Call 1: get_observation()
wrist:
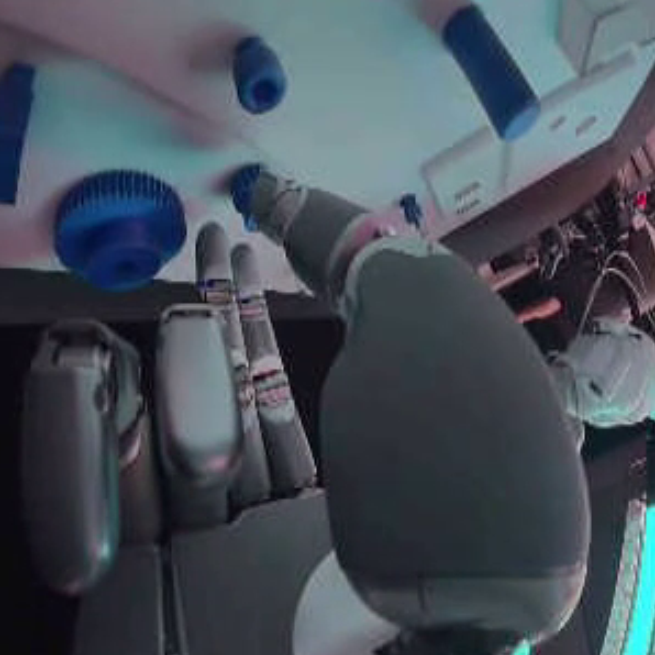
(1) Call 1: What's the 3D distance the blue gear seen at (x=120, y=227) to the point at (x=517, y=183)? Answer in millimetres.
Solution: Estimated: 328 mm.
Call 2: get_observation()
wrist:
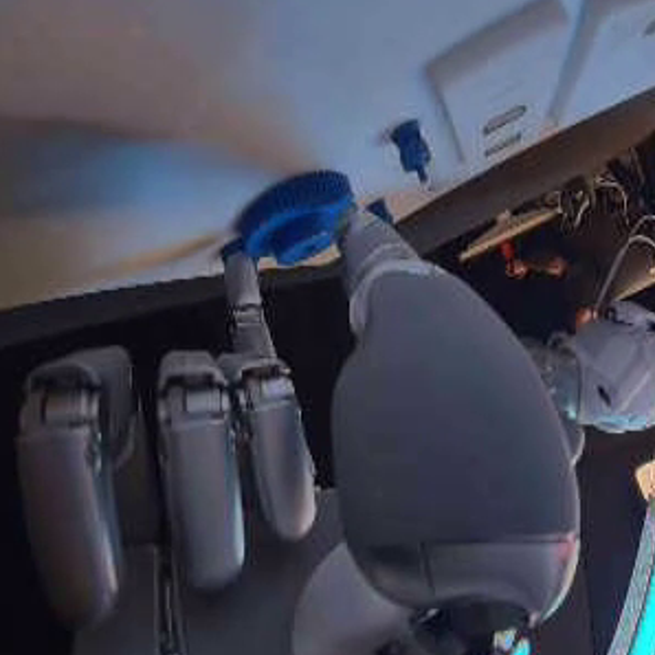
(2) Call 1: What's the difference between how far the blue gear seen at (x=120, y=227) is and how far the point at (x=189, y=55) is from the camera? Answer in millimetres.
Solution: The blue gear seen at (x=120, y=227) is farther by 39 mm.
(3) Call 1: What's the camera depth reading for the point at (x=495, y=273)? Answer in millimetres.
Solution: Looks like 1526 mm.
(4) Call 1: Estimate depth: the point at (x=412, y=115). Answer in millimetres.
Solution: 123 mm.
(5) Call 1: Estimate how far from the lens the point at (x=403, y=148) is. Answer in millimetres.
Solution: 149 mm or so.
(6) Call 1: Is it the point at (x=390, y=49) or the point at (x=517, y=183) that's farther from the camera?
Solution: The point at (x=517, y=183) is farther.
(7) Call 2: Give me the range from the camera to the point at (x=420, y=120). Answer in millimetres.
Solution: The depth is 113 mm.
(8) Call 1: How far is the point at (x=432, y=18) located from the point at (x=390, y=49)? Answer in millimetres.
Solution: It comes to 17 mm.
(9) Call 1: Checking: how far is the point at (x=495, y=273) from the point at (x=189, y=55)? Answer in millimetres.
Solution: They're about 1780 mm apart.
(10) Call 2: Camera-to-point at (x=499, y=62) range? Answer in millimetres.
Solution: Estimated at 74 mm.
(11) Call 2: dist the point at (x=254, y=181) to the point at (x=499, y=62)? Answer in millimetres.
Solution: ~98 mm
